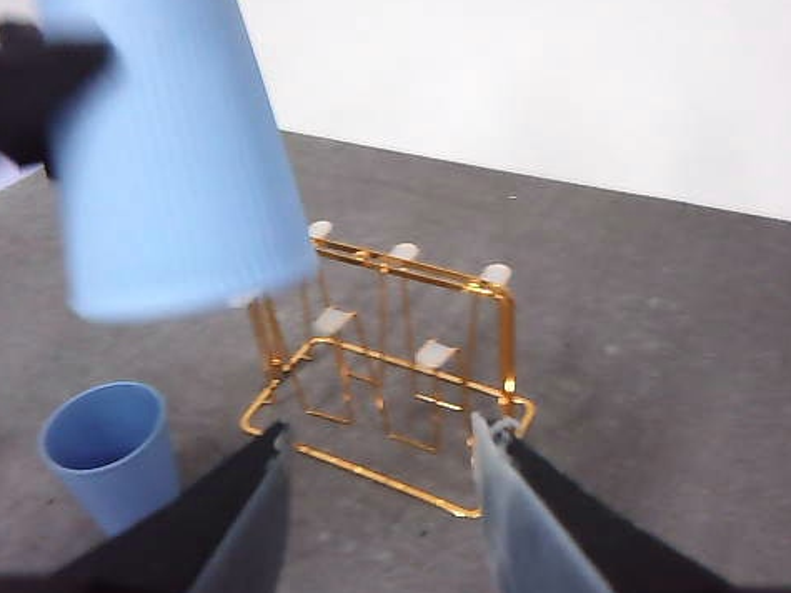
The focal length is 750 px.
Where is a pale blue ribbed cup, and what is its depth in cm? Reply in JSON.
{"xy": [180, 205], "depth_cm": 25.5}
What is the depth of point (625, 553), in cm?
8.7
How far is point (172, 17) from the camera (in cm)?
25.7
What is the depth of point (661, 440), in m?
0.599
